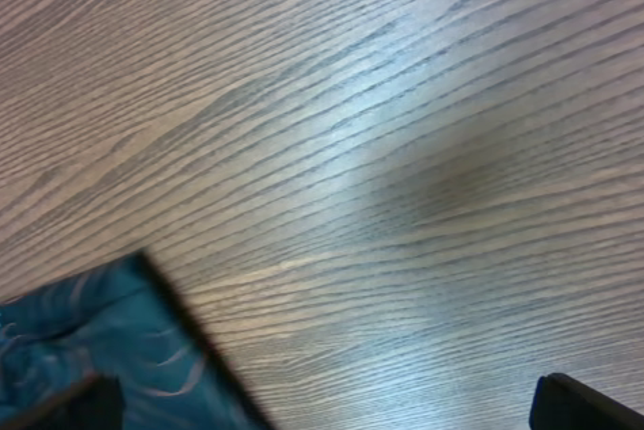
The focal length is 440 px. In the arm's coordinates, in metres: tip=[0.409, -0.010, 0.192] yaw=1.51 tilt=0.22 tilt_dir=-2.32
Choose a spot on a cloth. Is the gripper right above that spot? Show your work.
Cloth: pixel (96, 324)
Going straight down, the gripper lands at: (382, 202)
Gap right in the picture ~ -0.221 m
Gap up in the picture ~ -0.109 m
Picture right, in the arm's axes = (cos(yaw), sin(yaw)) = (cos(1.51), sin(1.51)) = (0.061, 0.998)
Picture up, in the arm's axes = (-sin(yaw), cos(yaw)) = (-0.998, 0.061)
Move = gap right * picture right + gap up * picture up = -0.221 * (0.061, 0.998) + (-0.109) * (-0.998, 0.061) = (0.095, -0.227) m
Target = tip + move = (0.409, -0.010) + (0.095, -0.227) = (0.504, -0.237) m
Length of the move = sqrt(0.095**2 + (-0.227)**2) = 0.246 m
Lined up (within 0.02 m)? 0.246 >= 0.02, so no
